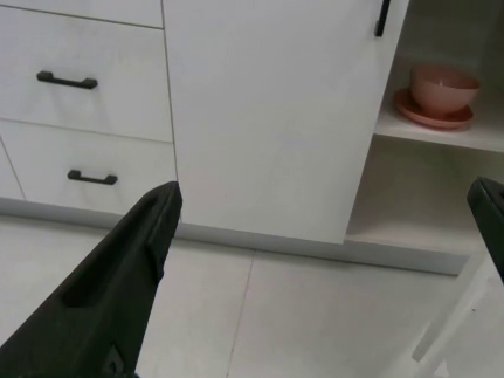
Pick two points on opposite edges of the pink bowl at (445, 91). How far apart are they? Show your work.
True size ~ 12.2 cm
Endpoints: (411, 85), (473, 96)
Size in the image = sqrt((473 - 411)**2 + (96 - 85)**2) = 63 px
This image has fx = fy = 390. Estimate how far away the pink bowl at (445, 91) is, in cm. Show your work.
Depth = focal length * true size / size in the image = 390 * 12.2 / 63 = 75.5 cm
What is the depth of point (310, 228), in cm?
87.2
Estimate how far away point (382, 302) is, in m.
0.919
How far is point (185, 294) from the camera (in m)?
0.864
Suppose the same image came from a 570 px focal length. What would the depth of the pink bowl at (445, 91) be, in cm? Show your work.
Depth = focal length * true size / size in the image = 570 * 12.2 / 63 = 110.4 cm
